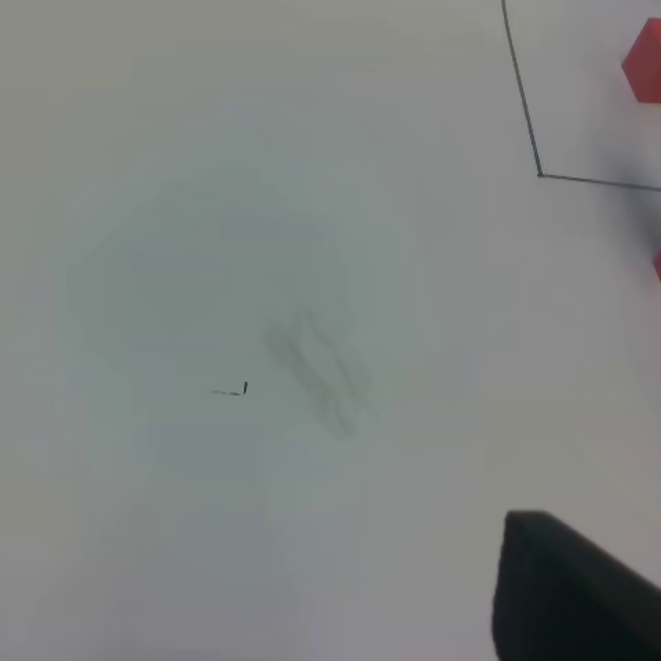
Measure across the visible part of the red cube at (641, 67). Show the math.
Real span ≈ 5.2 cm
Edge pixels: (641, 30), (641, 102)
Apparent span = 102 − 30 = 72 px
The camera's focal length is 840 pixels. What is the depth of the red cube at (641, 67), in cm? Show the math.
Distance from the camera = focal length × real span / apparent span = 840 × 5.2 / 72 = 60.7 cm
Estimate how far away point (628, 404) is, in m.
0.431
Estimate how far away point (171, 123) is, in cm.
54.6
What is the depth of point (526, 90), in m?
0.603
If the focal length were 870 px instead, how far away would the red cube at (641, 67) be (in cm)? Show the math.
Distance from the camera = focal length × real span / apparent span = 870 × 5.2 / 72 = 62.8 cm
